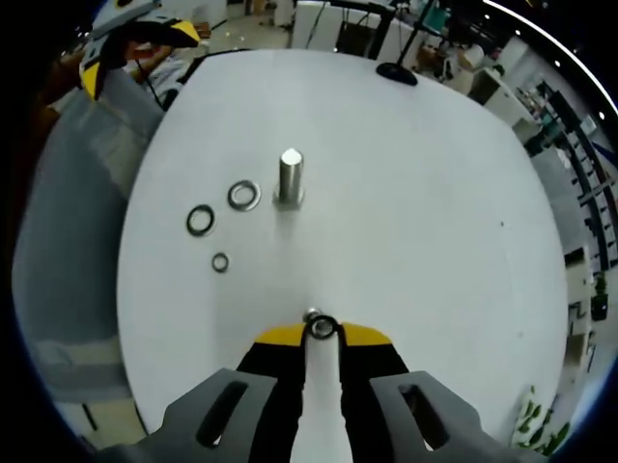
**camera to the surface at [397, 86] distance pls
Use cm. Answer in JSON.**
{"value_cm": 34.5}

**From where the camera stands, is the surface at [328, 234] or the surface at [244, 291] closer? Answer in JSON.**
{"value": "surface at [244, 291]"}

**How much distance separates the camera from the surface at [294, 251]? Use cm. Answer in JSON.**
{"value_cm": 19.3}

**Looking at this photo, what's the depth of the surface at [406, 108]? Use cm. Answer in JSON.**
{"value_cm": 31.3}

